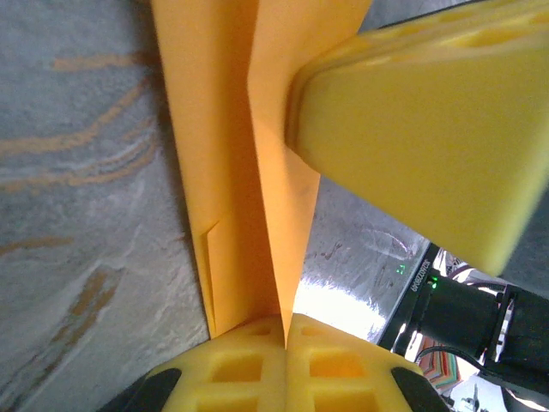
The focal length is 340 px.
depth of point x=236, y=332
[millimetres] roughly 78 millimeters
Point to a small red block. no small red block in view
Taking depth into account, what's the distance between the folded sheet at x=236, y=163 and point x=328, y=250 in millimetres? roughly 67 millimeters
How much distance separates the camera from point x=304, y=318 in millimetres? roughly 85 millimeters
